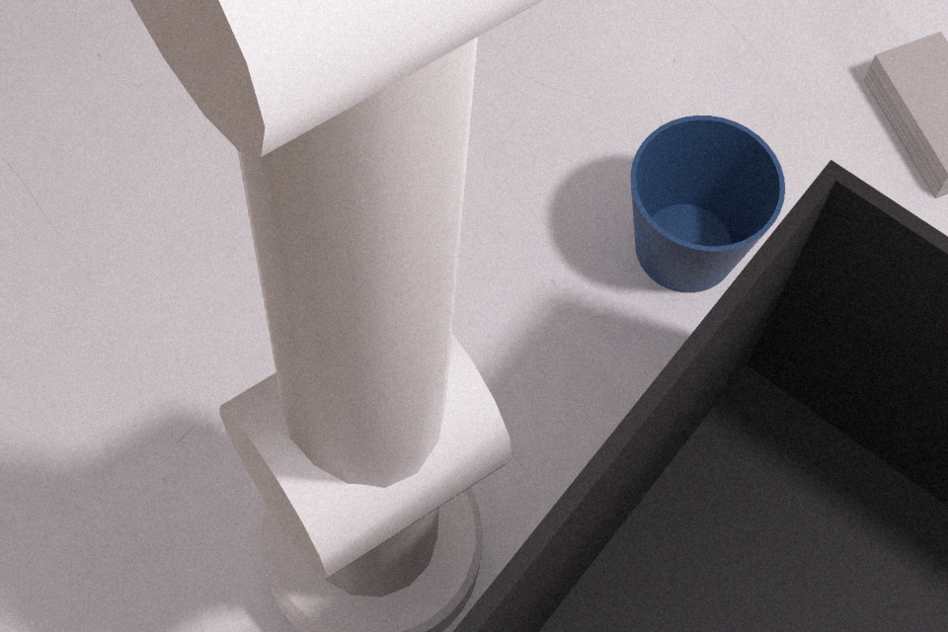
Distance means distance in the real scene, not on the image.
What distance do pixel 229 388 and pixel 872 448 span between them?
36.4 cm

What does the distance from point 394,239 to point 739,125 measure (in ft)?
1.584

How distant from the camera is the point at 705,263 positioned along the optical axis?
0.906 metres

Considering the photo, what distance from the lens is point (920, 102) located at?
0.990 m

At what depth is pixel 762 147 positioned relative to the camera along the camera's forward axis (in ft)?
3.000

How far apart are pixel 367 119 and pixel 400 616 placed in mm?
478

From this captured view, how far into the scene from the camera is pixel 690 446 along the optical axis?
92.0 cm

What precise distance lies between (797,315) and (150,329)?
366 millimetres

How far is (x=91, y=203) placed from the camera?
973 millimetres

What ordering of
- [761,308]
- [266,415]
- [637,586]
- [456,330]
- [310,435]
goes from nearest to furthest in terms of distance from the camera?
[310,435] → [266,415] → [761,308] → [637,586] → [456,330]

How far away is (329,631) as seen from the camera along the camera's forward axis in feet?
2.749

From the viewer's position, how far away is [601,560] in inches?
35.06

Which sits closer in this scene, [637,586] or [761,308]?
[761,308]

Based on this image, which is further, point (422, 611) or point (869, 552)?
point (869, 552)

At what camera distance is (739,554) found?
35.22 inches

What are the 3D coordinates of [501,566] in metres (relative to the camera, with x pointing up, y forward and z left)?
(-0.136, 0.890, -0.015)

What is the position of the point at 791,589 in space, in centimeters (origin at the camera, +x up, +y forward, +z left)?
(-14.8, 88.8, -17.3)
